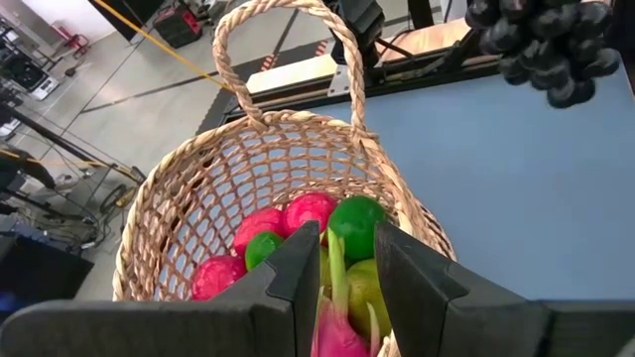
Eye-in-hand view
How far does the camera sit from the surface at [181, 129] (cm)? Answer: About 280.5 cm
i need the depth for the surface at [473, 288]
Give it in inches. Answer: About 2.4 in
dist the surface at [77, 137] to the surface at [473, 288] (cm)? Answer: About 487.9 cm
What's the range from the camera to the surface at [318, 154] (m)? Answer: About 0.411 m
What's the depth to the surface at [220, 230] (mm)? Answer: About 449 mm
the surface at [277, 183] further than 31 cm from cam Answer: Yes
